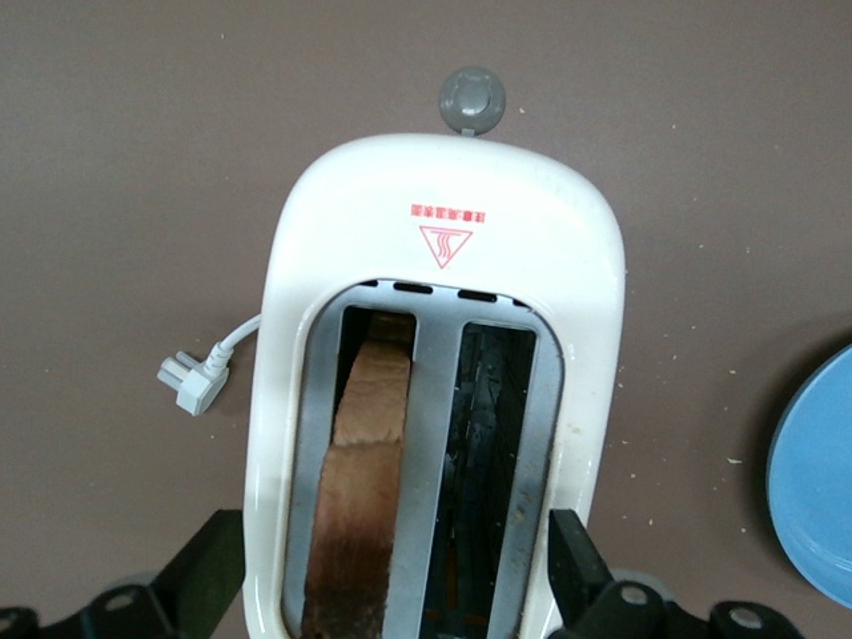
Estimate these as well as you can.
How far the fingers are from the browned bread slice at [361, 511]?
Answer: Around 50 millimetres
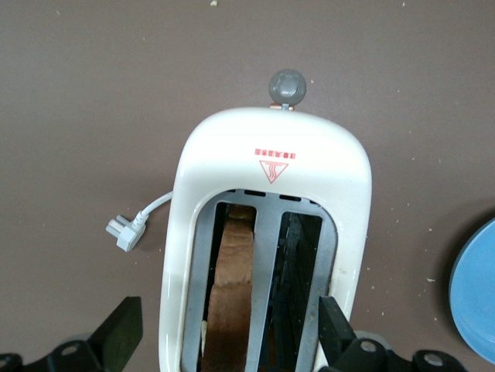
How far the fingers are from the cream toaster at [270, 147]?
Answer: Around 90 millimetres
